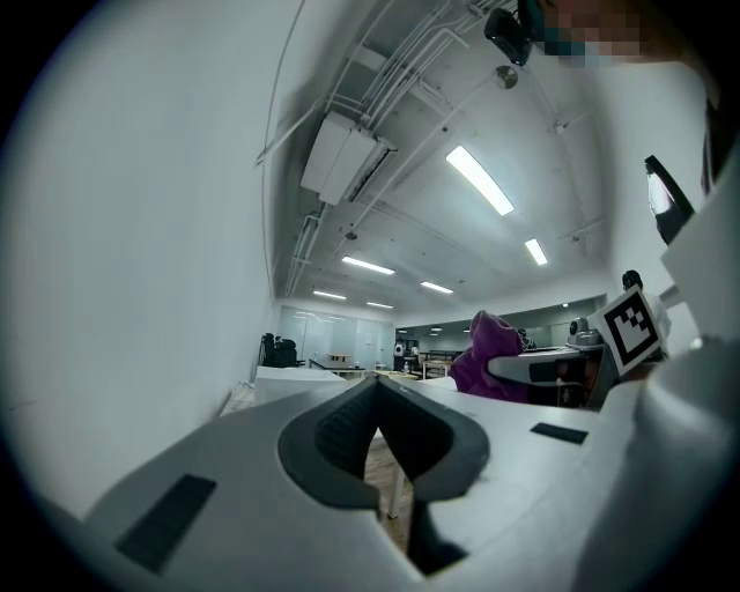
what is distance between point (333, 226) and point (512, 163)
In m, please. 3.387
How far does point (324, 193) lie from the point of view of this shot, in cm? 187.7
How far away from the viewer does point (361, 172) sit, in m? 1.669
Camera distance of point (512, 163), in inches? 63.7
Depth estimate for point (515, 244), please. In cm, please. 317.4
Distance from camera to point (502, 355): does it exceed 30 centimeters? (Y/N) N.
